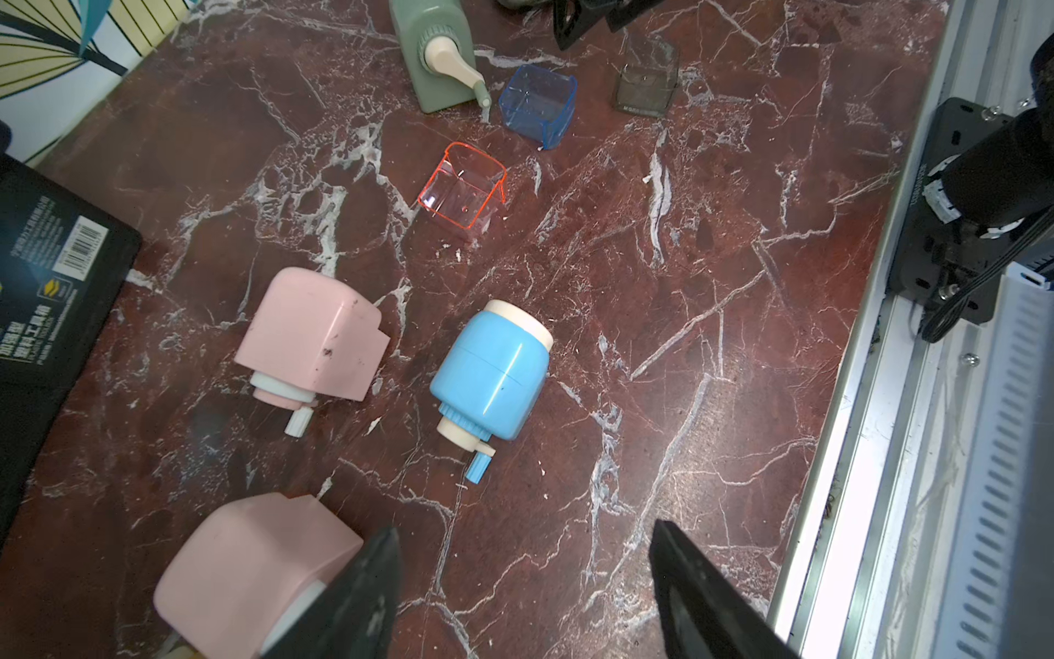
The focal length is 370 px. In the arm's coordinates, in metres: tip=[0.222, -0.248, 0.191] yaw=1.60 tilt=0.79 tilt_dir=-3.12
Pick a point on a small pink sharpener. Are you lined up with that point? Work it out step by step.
Small pink sharpener: pixel (313, 344)
Spot straight below the gripper: (526, 484)
Error right in the image ≈ -0.125 m
Error up in the image ≈ 0.078 m
Image right, in the arm's axes = (cos(yaw), sin(yaw)) = (cos(1.60), sin(1.60)) = (-0.029, 1.000)
Image up, in the arm's axes = (-sin(yaw), cos(yaw)) = (-1.000, -0.029)
Move = error right × image right + error up × image up = -0.125 × (-0.029, 1.000) + 0.078 × (-1.000, -0.029) = (-0.074, -0.127) m
Target = tip + move = (0.222, -0.248) + (-0.074, -0.127) = (0.148, -0.375) m
Distance to move = √((-0.074)² + (-0.127)²) = 0.147 m
Lined up (within 0.02 m)? 0.147 ≥ 0.02, so no
